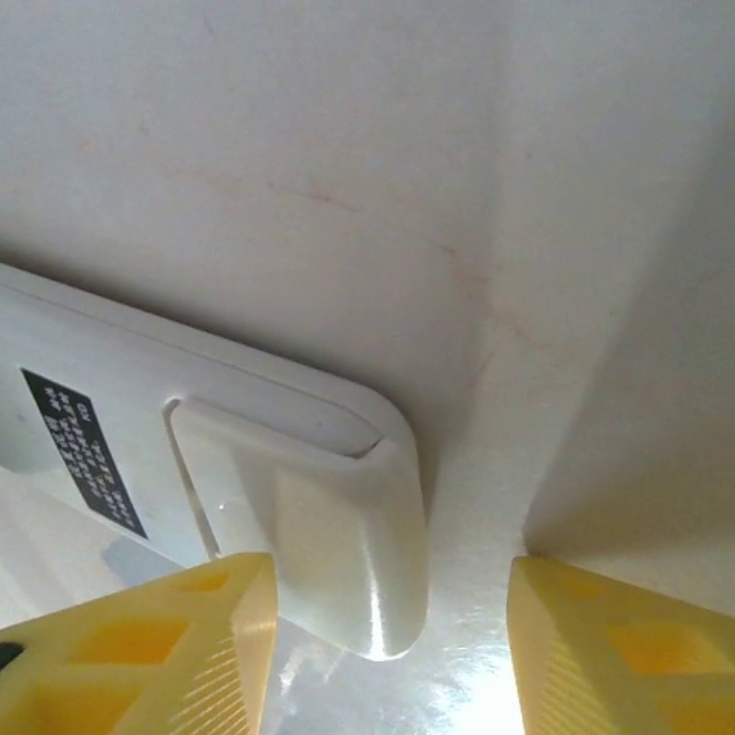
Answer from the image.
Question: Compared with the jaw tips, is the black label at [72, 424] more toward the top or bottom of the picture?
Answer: top

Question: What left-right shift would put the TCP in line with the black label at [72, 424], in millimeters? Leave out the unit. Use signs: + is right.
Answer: -58

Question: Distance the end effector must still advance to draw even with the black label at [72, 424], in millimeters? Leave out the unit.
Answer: 22

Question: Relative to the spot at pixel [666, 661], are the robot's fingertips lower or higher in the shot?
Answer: higher

